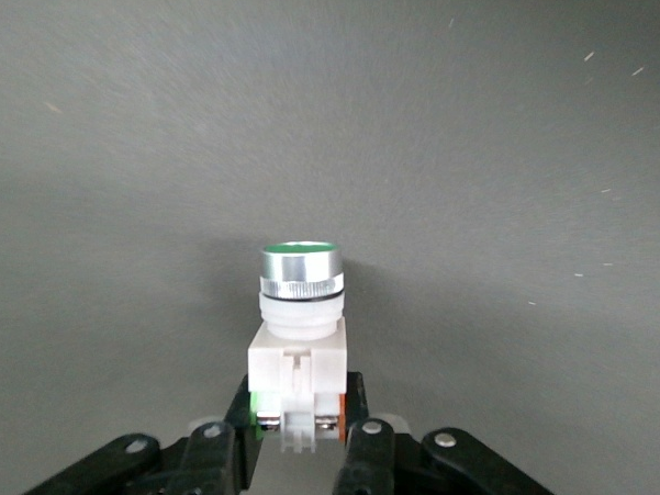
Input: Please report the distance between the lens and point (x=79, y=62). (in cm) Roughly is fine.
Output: 18 centimetres
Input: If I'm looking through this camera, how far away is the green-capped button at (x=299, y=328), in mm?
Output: 136 millimetres
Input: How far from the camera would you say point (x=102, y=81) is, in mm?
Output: 179 millimetres
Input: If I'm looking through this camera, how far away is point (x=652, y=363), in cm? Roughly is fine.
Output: 20 centimetres
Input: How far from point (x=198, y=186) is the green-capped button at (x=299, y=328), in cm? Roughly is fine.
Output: 9 centimetres
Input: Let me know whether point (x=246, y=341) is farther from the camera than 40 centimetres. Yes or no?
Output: No
